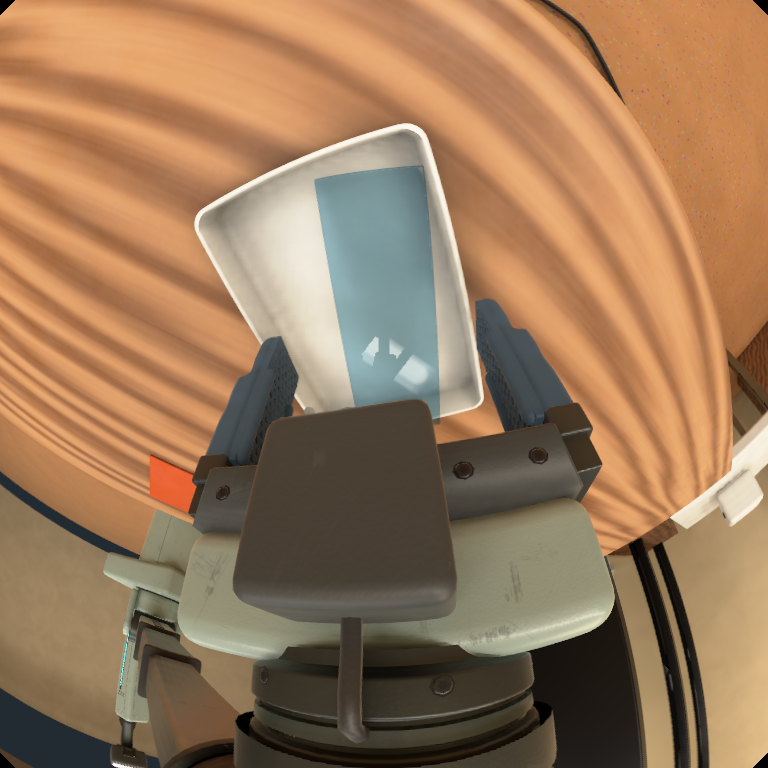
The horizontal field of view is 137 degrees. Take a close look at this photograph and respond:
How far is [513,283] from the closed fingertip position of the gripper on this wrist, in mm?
99

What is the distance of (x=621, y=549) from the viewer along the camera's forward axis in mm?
1000

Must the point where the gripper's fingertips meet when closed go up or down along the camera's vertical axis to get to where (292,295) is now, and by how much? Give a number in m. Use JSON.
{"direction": "up", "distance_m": 0.033}

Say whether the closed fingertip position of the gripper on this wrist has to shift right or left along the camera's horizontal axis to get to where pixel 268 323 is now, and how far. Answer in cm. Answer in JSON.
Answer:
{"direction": "left", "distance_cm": 7.0}

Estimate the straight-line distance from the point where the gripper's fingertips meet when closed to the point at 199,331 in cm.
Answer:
13.9

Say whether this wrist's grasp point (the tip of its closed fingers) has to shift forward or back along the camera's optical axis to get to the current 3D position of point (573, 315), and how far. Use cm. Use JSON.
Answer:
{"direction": "forward", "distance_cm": 4.4}

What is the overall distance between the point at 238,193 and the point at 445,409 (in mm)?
185

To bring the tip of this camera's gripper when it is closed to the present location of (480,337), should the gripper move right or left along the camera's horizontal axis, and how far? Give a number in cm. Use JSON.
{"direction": "right", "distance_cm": 4.7}

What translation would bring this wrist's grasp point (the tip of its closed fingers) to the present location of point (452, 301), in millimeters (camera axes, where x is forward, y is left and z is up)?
(35, -44, 30)

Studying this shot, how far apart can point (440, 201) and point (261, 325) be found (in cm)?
12.0

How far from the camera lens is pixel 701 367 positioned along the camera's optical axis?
0.236 m

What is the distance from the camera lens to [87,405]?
249mm

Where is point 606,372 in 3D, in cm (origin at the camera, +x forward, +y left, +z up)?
(23.8, -19.8, 1.0)

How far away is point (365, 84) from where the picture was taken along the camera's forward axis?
110 millimetres

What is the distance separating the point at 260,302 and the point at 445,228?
0.116m

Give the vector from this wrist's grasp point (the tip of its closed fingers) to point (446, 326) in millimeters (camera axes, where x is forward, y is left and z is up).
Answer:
(48, -42, 16)

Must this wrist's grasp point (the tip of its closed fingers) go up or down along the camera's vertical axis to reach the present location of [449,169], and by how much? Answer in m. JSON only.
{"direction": "up", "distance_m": 0.092}

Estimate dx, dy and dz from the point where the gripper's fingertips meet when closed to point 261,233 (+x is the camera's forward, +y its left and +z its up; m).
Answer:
(0.002, 0.068, 0.064)

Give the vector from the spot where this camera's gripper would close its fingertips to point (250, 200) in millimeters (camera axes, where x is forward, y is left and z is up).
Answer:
(-11, 72, 79)

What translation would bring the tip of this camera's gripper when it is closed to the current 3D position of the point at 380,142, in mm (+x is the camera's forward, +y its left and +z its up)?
(-28, 0, 99)
